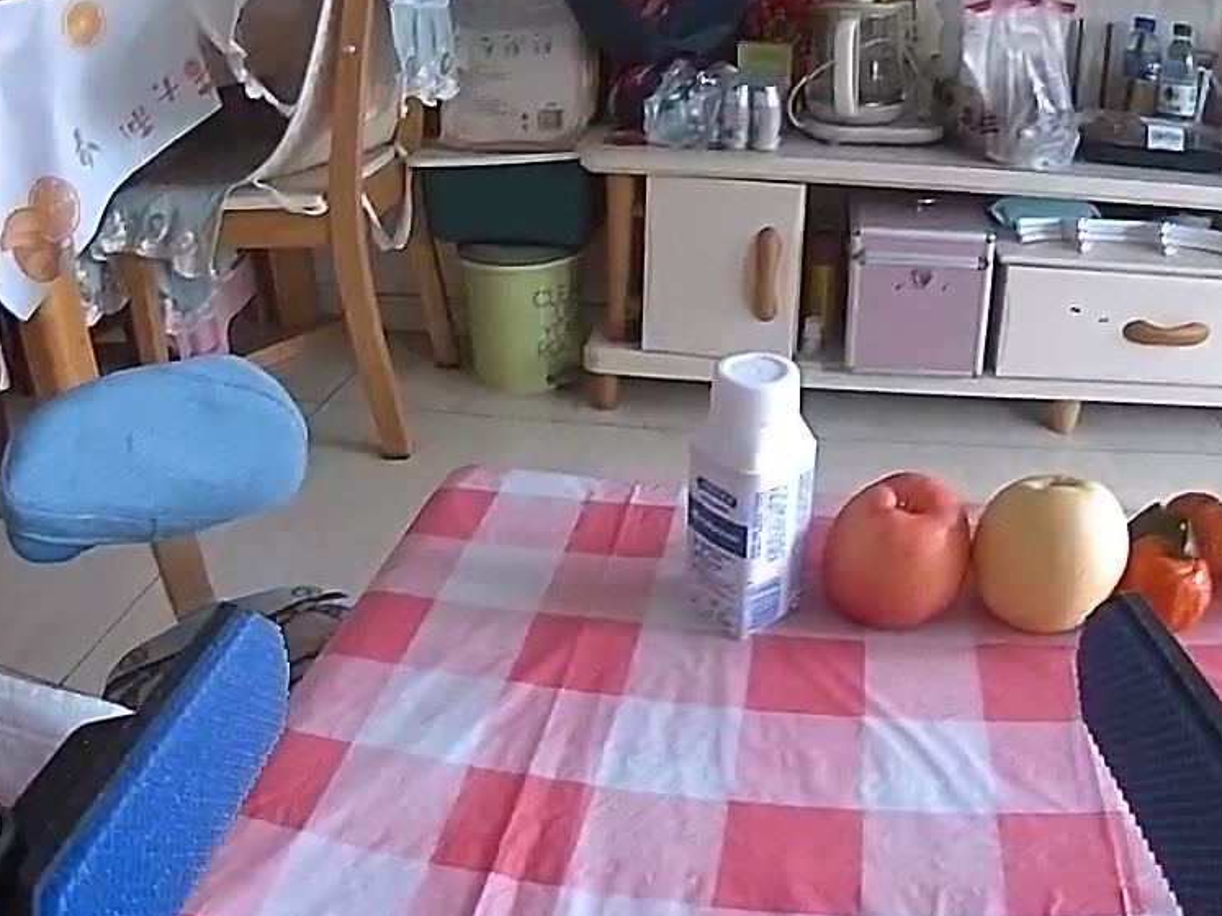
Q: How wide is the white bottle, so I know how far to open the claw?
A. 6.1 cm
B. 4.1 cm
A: A
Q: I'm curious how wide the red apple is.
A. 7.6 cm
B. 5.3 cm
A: A
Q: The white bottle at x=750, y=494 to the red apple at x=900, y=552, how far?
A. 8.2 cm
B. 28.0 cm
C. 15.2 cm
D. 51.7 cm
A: A
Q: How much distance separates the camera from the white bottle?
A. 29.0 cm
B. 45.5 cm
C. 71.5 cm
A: B
